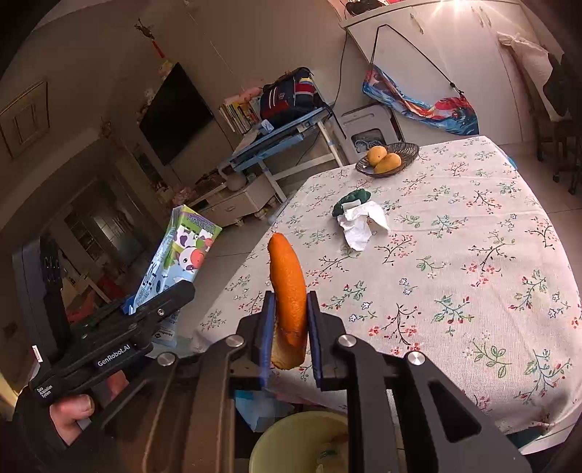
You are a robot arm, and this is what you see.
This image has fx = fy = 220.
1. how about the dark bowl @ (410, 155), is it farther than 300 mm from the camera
Yes
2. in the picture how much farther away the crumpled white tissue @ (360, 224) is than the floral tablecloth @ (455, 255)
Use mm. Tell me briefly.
Around 120 mm deeper.
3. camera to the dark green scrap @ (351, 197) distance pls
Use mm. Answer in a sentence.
That's 338 mm.
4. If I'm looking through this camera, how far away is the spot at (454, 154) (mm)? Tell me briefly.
326 mm or so.
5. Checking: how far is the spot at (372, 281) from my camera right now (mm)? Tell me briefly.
Somewhere near 233 mm.
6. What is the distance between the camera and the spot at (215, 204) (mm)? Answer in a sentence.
It's 1944 mm away.
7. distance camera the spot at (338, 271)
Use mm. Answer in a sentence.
The spot at (338, 271) sits about 276 mm away.
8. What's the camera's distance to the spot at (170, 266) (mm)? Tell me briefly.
161 mm from the camera.
